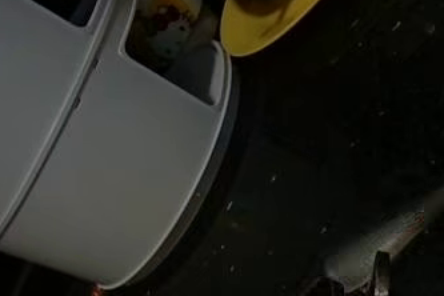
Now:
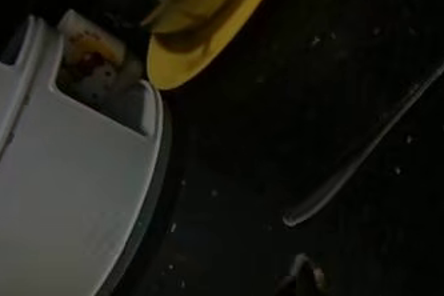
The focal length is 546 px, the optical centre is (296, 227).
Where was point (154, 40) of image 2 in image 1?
[229, 0]
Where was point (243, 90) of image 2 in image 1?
[315, 68]
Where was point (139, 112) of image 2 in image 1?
[208, 77]
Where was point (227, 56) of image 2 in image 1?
[302, 27]
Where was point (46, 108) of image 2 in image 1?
[114, 73]
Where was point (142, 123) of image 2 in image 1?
[209, 89]
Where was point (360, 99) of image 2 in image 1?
[438, 105]
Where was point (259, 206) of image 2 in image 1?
[316, 203]
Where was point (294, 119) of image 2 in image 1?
[363, 113]
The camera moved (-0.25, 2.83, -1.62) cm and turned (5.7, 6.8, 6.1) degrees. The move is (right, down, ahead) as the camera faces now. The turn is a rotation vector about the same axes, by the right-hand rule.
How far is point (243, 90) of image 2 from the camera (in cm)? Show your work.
In image 1: (315, 68)
Lens distortion: small
Corrected for the turn = (315, 68) rotated by (-5.7, -6.8, -6.1) degrees = (237, 127)
Shift in y = 127 - 90 = 37 px
Pixels from centre = 127 - 227 = -100 px
Depth = (focal length * move down - pixels from centre * move ahead) / shift = (546 * 2.83 - (-100) * (-1.62)) / 37 = (1545.18 - 162) / 37 = 1383.18 / 37 = 37.4 cm
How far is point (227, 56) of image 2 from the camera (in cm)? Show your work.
In image 1: (302, 27)
Lens distortion: small
Corrected for the turn = (302, 27) rotated by (-5.7, -6.8, -6.1) degrees = (220, 89)
Shift in y = 89 - 56 = 33 px
Pixels from centre = 89 - 227 = -138 px
Depth = (focal length * move down - pixels from centre * move ahead) / shift = (546 * 2.83 - (-138) * (-1.62)) / 33 = (1545.18 - 223.56) / 33 = 1321.62 / 33 = 40.0 cm
